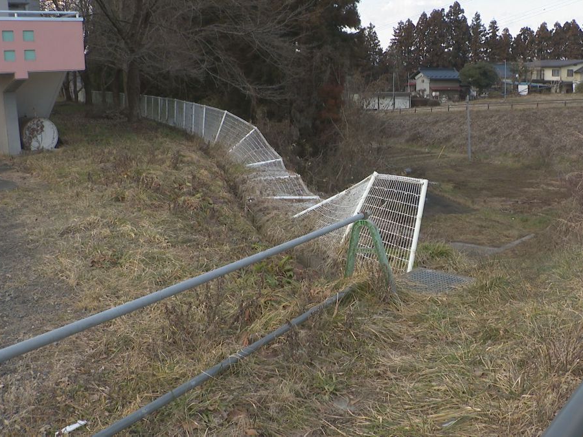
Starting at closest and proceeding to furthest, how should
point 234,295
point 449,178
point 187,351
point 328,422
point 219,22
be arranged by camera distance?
point 328,422 → point 187,351 → point 234,295 → point 219,22 → point 449,178

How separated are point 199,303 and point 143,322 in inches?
19.2

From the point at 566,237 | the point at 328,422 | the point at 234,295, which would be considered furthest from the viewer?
the point at 566,237

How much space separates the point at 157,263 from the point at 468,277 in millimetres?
3054

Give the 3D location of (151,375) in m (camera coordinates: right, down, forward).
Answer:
(-0.80, 0.90, 3.79)

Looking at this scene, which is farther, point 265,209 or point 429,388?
point 265,209

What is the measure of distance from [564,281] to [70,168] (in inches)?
379

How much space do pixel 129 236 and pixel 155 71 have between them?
1583 centimetres

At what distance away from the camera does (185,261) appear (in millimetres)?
6677

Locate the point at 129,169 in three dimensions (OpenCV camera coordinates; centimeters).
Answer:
(-281, -86, 1154)

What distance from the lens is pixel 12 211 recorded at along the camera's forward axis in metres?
9.44

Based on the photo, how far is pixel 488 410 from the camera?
314 cm

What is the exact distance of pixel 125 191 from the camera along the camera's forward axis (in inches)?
393

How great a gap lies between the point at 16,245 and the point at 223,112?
10.9m

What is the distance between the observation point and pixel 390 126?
3836 centimetres

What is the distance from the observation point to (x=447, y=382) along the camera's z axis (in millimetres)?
3485

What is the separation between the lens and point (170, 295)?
3.10 metres

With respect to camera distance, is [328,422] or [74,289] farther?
[74,289]

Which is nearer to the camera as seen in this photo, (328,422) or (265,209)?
(328,422)

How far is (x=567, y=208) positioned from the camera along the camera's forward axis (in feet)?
44.7

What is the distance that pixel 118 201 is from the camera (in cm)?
965

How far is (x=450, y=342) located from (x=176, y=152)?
1124 cm

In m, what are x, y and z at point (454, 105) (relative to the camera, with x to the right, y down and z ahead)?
(14.30, -9.96, 56.72)
